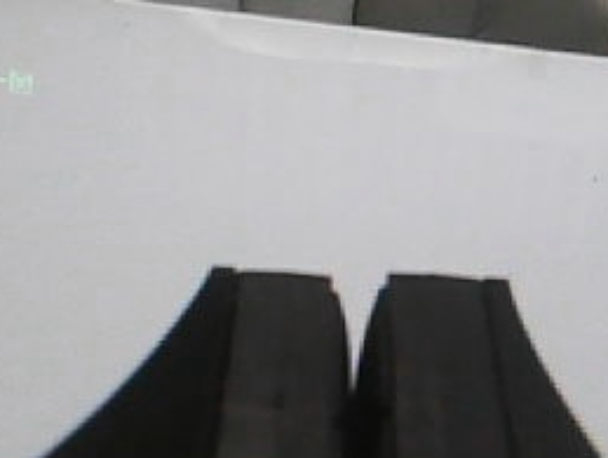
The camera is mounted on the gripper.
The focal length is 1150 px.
1. Identify whichever of point (8,214) and point (73,337) lies farther from the camera.
point (8,214)
2. How much further away from here is point (376,24) than point (160,407), in cm? Number only.
108.5
3. depth of point (376,245)
(in cm) Number only.
58.9
4. If you measured from the camera, would point (299,92) or point (238,301) be closer?
point (238,301)
